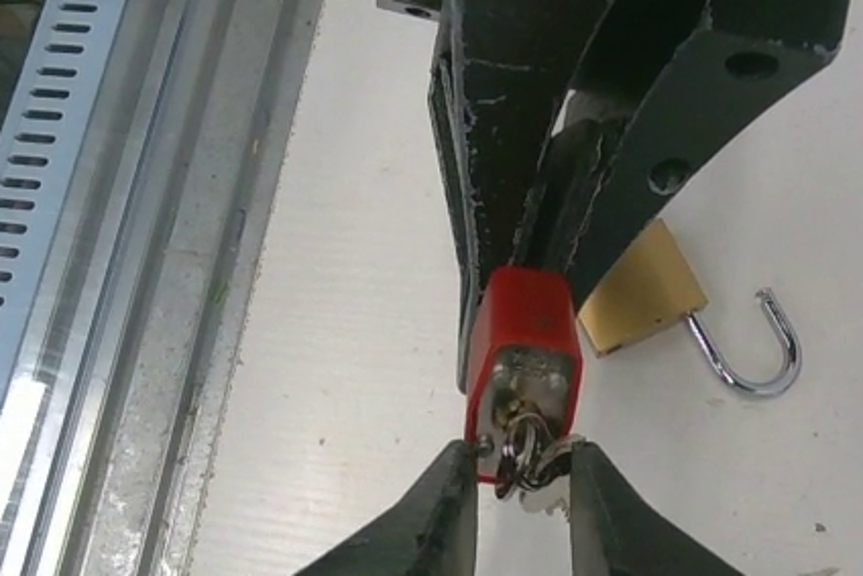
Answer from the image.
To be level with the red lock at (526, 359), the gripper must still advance 1.0cm.
